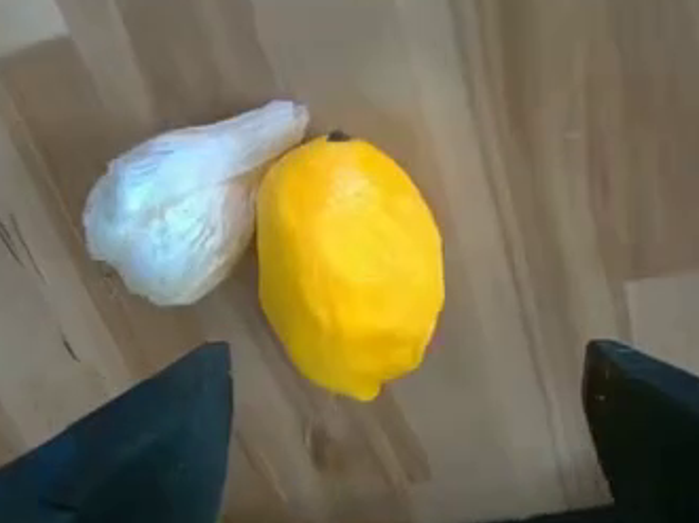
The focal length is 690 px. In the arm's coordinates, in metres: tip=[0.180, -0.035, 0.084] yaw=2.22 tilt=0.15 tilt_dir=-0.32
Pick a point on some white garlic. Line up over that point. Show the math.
White garlic: pixel (174, 219)
Where the gripper would land: (433, 205)
Offset right in the picture ~ -0.061 m
Offset up in the picture ~ 0.001 m
Picture right, in the arm's axes = (cos(yaw), sin(yaw)) = (cos(2.22), sin(2.22)) = (-0.605, 0.797)
Picture up, in the arm's axes = (-sin(yaw), cos(yaw)) = (-0.797, -0.605)
Move = offset right * picture right + offset up * picture up = -0.061 * (-0.605, 0.797) + 0.001 * (-0.797, -0.605) = (0.036, -0.049) m
Goal = tip + move = (0.180, -0.035) + (0.036, -0.049) = (0.216, -0.084) m
Distance to move = sqrt(0.036**2 + (-0.049)**2) = 0.061 m
Lined up before moving (within 0.02 m)? 0.061 >= 0.02, so no
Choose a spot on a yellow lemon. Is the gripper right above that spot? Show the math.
Yellow lemon: pixel (348, 263)
Where the gripper would land: (433, 205)
Offset right in the picture ~ -0.019 m
Offset up in the picture ~ -0.007 m
Picture right, in the arm's axes = (cos(yaw), sin(yaw)) = (cos(2.22), sin(2.22)) = (-0.605, 0.797)
Picture up, in the arm's axes = (-sin(yaw), cos(yaw)) = (-0.797, -0.605)
Move = offset right * picture right + offset up * picture up = -0.019 * (-0.605, 0.797) + (-0.007) * (-0.797, -0.605) = (0.017, -0.011) m
Goal = tip + move = (0.180, -0.035) + (0.017, -0.011) = (0.197, -0.046) m
Distance to move = sqrt(0.017**2 + (-0.011)**2) = 0.02025 m
Lined up (within 0.02 m)? 0.02025 >= 0.02, so no
